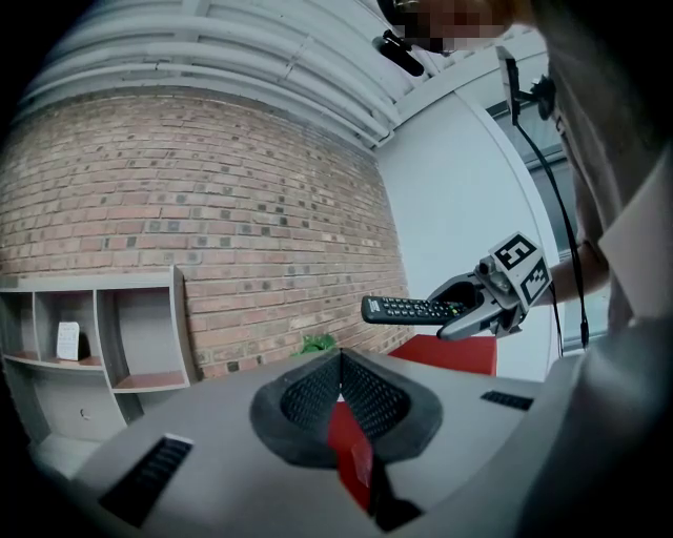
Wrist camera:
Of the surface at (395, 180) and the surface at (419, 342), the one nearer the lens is the surface at (419, 342).
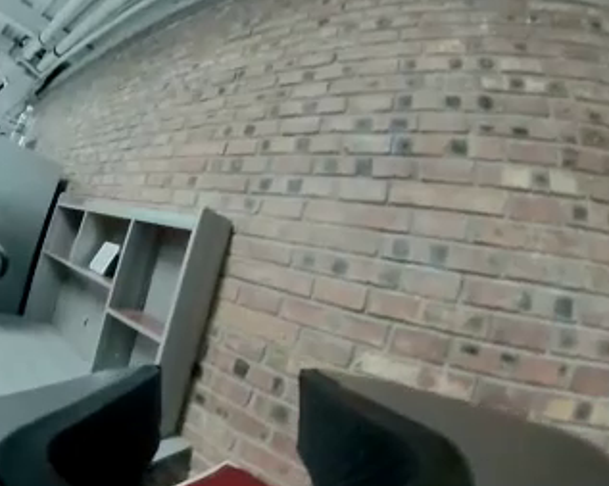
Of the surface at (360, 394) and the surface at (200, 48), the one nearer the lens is the surface at (360, 394).
